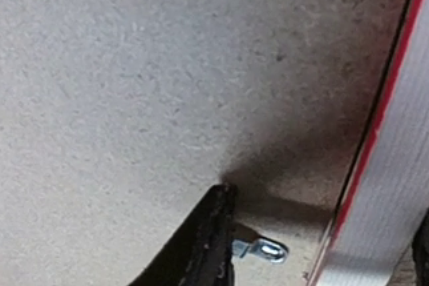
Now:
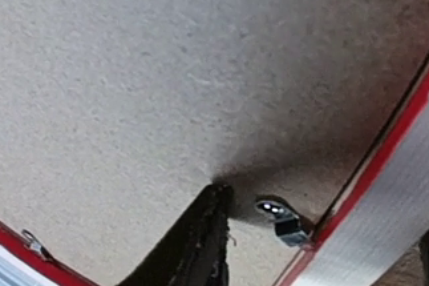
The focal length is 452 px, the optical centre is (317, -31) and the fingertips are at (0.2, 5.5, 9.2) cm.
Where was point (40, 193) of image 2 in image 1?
[63, 270]
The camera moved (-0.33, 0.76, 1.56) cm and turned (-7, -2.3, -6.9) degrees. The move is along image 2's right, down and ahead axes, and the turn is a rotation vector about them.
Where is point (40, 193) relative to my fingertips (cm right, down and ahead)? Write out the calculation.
Same point in image 1: (63, 270)
Lens distortion: too large to triangulate
Estimated depth ≈ 12.1 cm
Right of the camera ≈ -9.5 cm
Down from the camera ≈ 7.7 cm
Offset = (right, down, depth) − fingertips = (-9.5, 7.7, 12.1) − (0.2, 5.5, 9.2) = (-9.7, 2.2, 2.9) cm
Between the fingers? no
